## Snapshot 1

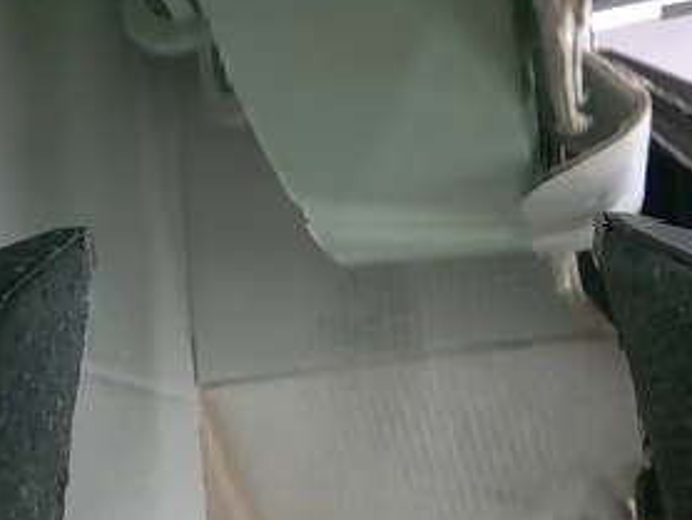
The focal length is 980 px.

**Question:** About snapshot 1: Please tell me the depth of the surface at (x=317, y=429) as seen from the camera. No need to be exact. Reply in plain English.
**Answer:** The scene depth at the surface at (x=317, y=429) is 188mm.

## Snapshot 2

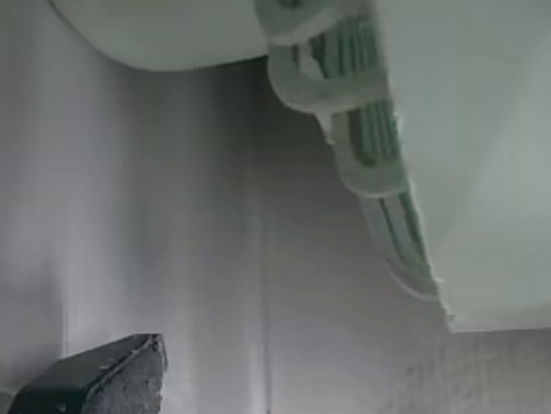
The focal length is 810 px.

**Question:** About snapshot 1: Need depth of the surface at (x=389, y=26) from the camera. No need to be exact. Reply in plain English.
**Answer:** The depth of the surface at (x=389, y=26) is 76mm.

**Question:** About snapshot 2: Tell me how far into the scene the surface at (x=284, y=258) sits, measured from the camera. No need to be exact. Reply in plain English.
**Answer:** The camera sees the surface at (x=284, y=258) at a depth of 183mm.

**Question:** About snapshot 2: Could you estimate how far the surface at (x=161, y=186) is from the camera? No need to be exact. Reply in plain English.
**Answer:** The distance between the lens and the surface at (x=161, y=186) is 143mm.

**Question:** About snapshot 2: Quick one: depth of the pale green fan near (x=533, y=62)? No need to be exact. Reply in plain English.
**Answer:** Seen from the camera, the pale green fan near (x=533, y=62) lies at a depth of 60mm.

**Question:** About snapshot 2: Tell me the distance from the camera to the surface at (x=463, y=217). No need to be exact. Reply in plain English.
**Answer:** The surface at (x=463, y=217) lies at roughly 70mm from the camera.

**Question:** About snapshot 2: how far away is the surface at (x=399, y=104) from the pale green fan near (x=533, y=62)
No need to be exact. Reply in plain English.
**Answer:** From the pale green fan near (x=533, y=62) to the surface at (x=399, y=104) it is 10mm.

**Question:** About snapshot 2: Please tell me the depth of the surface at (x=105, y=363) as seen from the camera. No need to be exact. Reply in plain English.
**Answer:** The surface at (x=105, y=363) sits 90mm from the camera.

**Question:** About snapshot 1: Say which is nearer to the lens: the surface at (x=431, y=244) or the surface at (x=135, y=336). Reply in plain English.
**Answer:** Of the two, the surface at (x=431, y=244) and the surface at (x=135, y=336), the one nearest the camera is the surface at (x=431, y=244).

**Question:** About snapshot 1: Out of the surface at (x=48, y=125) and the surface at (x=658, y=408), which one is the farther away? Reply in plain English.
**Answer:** Between the surface at (x=48, y=125) and the surface at (x=658, y=408), the greater distance from the camera belongs to the surface at (x=48, y=125).

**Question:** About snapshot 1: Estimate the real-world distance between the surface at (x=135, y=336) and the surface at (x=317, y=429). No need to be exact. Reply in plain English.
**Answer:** The distance from the surface at (x=135, y=336) to the surface at (x=317, y=429) is 42mm.

